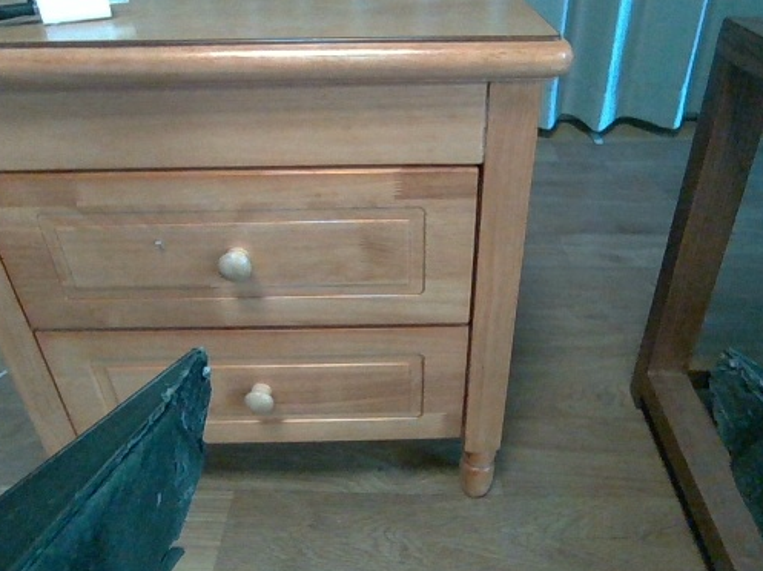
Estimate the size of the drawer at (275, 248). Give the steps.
Actual size ≈ 37.0 cm
Edges: (0, 252), (471, 246)
Size in pixels = √((471 - 0)² + (252 - 246)²) = 471 px
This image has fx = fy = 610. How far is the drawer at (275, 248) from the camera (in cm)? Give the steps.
Distance from the camera = focal length · actual size / size in pixels = 610 · 37.0 / 471 = 47.9 cm
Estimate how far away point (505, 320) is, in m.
0.53
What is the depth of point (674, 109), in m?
1.50
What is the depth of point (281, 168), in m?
0.45
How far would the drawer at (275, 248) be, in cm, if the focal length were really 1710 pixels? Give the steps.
Distance from the camera = focal length · actual size / size in pixels = 1710 · 37.0 / 471 = 134.3 cm
